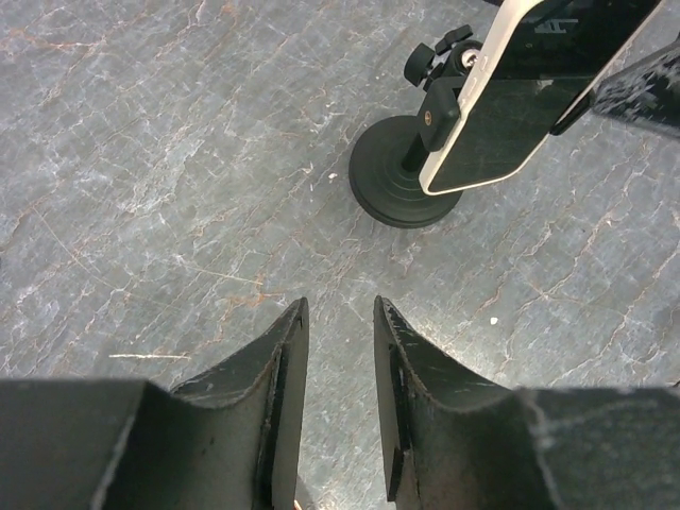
(1) Question for the scene: gripper goes 400 millimeters ahead in its facing direction — is the phone stand near x=390, y=153 still beyond it?
Solution: No.
(2) Whether the phone stand near x=390, y=153 is to the gripper's right.
Solution: Yes.
